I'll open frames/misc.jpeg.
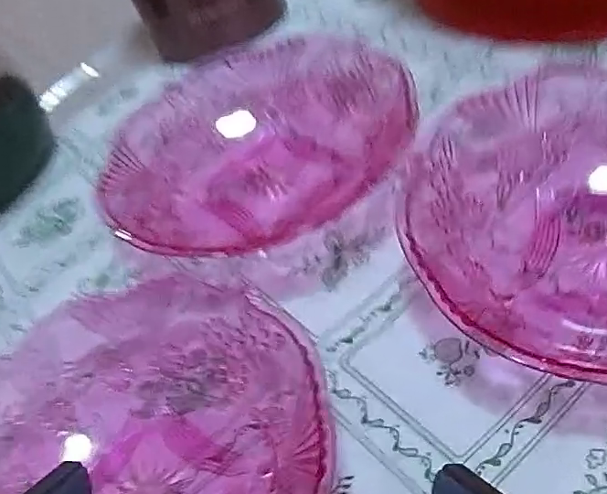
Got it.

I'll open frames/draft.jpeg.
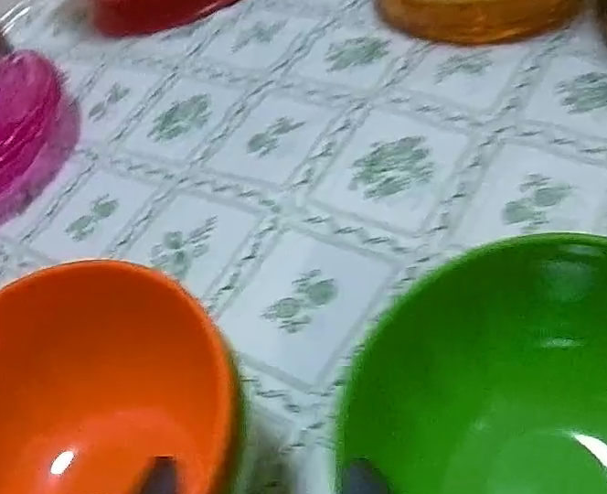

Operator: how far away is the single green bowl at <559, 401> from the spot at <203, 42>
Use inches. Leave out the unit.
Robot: 16.4
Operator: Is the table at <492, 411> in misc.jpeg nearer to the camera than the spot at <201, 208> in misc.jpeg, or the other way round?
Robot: table at <492, 411> in misc.jpeg
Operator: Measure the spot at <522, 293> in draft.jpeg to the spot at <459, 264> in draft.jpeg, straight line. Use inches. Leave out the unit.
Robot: 1.1
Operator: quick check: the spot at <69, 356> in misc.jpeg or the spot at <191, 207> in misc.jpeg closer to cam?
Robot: spot at <69, 356> in misc.jpeg
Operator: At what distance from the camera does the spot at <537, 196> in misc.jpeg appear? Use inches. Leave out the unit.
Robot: 12.8
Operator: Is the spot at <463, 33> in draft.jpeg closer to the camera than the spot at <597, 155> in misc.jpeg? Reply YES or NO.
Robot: NO
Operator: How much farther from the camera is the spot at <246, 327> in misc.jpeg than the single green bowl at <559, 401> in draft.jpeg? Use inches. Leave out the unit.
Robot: 2.7
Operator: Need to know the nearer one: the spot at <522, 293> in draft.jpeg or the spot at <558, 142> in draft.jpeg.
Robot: spot at <522, 293> in draft.jpeg
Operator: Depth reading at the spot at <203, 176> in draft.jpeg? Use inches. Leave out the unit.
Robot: 17.3
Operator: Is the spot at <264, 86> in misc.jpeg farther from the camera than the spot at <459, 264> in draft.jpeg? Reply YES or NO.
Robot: YES
